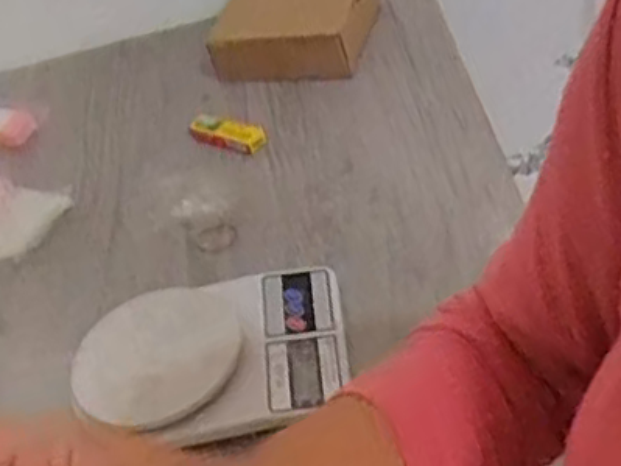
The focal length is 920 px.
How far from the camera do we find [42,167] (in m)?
1.02

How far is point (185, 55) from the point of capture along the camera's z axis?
3.915ft

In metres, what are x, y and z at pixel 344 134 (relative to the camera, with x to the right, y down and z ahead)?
(0.038, -0.110, 1.027)

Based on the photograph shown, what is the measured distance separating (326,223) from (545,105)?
2.334ft

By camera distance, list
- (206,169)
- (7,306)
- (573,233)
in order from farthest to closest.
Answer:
(206,169)
(7,306)
(573,233)

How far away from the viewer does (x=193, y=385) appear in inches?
27.62

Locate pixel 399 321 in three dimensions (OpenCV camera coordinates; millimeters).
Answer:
(74, 74, 768)

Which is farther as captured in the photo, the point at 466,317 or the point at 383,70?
the point at 383,70

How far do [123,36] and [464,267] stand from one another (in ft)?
1.98

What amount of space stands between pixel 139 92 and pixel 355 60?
26.8cm

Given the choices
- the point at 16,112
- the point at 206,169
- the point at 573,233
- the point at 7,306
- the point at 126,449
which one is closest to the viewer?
the point at 126,449

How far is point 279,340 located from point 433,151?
0.963ft

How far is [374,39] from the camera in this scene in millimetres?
1135

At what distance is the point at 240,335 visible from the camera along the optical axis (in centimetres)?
74.5

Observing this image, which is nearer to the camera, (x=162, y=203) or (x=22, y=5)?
(x=162, y=203)

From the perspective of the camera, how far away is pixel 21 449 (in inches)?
11.32

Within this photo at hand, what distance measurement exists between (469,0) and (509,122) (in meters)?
0.23

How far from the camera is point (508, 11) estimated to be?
1.36 metres

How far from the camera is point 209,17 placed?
120.8 cm

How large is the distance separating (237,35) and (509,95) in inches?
22.26

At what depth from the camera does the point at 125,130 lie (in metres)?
1.07

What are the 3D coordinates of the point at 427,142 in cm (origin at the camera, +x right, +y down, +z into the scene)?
(12.2, -9.4, 95.8)

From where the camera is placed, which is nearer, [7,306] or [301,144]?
[7,306]
